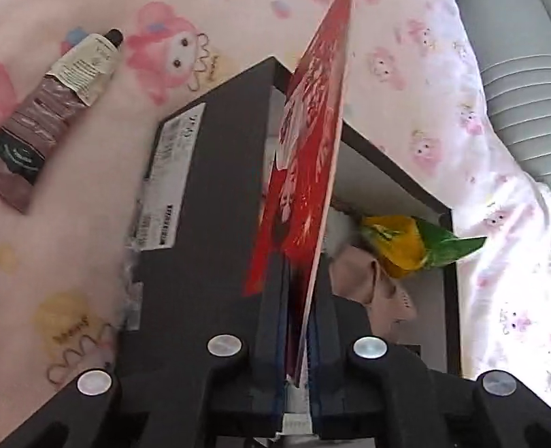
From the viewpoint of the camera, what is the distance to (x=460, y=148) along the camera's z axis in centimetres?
68.4

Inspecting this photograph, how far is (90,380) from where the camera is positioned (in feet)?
0.225

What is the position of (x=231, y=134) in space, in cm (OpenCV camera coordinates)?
(-2.4, -4.9, 22.5)

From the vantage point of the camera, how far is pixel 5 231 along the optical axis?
194 mm

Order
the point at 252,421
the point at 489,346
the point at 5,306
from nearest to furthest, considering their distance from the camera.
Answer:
the point at 252,421 < the point at 5,306 < the point at 489,346

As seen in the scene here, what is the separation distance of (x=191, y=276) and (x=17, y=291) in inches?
3.89

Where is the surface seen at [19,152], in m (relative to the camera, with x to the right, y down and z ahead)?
(-0.146, -0.035, 0.203)

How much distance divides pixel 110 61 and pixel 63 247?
0.129 m

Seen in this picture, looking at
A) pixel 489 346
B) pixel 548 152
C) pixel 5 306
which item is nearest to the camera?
pixel 5 306

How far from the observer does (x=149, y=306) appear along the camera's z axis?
0.225 metres

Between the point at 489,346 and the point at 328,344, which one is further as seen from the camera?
the point at 489,346

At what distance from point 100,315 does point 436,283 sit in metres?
0.333

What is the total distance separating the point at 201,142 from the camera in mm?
242

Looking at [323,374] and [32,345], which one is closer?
[323,374]

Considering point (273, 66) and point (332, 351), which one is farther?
point (273, 66)

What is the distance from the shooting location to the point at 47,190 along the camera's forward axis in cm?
21.7

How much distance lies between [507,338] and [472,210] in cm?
22.3

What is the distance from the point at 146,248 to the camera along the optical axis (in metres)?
0.244

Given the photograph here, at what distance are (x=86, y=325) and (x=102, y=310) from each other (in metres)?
0.014

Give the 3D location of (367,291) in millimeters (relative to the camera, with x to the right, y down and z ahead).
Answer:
(76, 57, 341)

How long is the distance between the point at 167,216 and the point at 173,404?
0.600 ft

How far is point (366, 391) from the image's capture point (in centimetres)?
7.5

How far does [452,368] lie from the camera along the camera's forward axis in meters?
0.377
